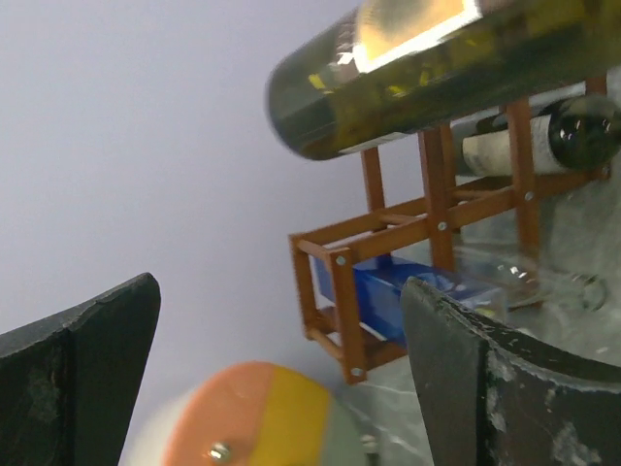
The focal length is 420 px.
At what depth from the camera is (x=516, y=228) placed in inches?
17.73

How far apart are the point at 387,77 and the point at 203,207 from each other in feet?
1.481

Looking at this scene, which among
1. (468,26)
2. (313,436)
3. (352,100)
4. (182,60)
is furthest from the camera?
(182,60)

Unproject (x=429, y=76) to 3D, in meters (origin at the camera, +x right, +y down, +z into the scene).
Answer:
(0.053, -0.070, 0.188)

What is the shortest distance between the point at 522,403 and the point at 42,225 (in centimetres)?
59.8

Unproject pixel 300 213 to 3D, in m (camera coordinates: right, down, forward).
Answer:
(-0.017, -0.031, 0.663)

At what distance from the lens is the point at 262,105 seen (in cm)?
64.6

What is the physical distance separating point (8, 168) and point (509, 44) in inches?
22.86

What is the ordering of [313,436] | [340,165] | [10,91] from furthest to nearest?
[340,165]
[10,91]
[313,436]

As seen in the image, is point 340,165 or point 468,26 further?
point 340,165

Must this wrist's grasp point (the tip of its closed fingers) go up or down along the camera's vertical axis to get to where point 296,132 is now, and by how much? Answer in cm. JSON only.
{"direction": "up", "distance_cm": 7.8}

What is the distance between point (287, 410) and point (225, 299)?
0.209 metres

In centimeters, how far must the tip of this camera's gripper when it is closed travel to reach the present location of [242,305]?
49.0

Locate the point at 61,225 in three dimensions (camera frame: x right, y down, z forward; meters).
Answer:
(-0.327, -0.010, 0.535)

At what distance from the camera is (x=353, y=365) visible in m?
0.377

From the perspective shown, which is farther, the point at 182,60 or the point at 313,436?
the point at 182,60

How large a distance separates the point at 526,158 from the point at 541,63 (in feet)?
0.901

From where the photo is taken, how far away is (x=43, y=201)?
0.529 meters

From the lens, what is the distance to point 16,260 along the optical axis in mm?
516

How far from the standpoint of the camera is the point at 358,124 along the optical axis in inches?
8.79

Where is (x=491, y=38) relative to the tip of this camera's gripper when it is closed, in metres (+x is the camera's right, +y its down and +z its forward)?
(0.083, -0.096, 0.019)

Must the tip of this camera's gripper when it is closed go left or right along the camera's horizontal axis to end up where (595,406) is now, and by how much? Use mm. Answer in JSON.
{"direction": "right", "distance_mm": 48}

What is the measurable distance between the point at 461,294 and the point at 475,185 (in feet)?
0.633

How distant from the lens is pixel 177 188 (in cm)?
59.3

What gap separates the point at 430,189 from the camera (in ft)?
1.265

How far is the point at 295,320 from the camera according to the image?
0.652 metres

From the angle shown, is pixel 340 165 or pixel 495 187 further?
pixel 340 165
